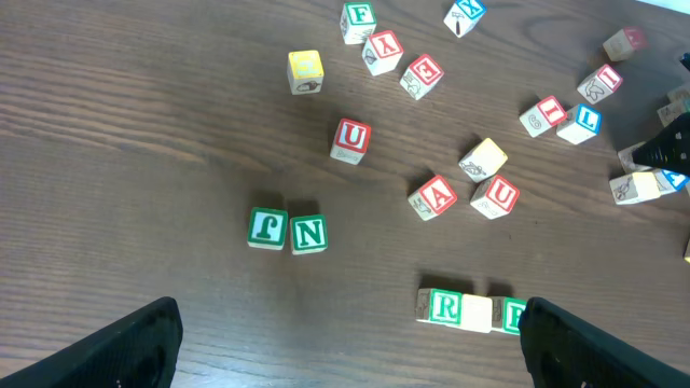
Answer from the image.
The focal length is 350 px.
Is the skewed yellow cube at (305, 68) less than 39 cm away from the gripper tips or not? yep
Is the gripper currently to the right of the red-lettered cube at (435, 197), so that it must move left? nope
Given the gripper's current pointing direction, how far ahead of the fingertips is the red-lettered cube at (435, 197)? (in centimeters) 22.6 cm
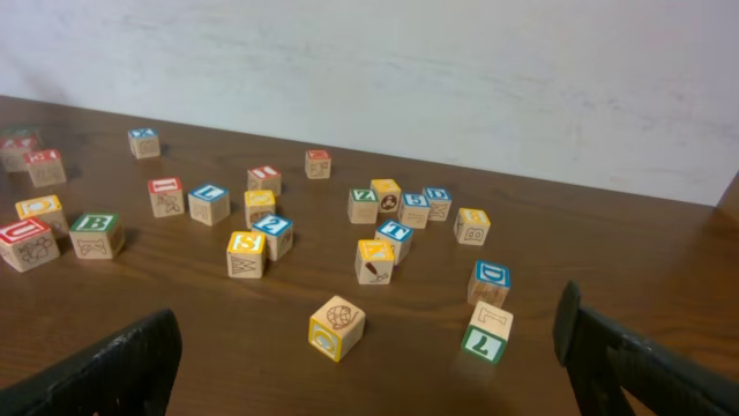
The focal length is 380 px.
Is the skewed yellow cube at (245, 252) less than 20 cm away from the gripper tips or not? nope
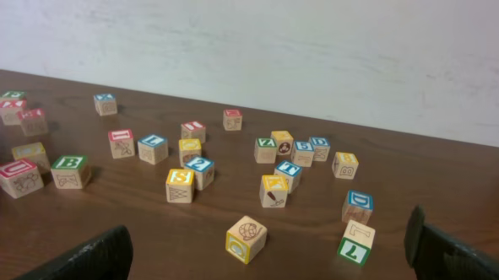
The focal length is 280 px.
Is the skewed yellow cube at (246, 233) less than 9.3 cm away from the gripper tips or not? nope
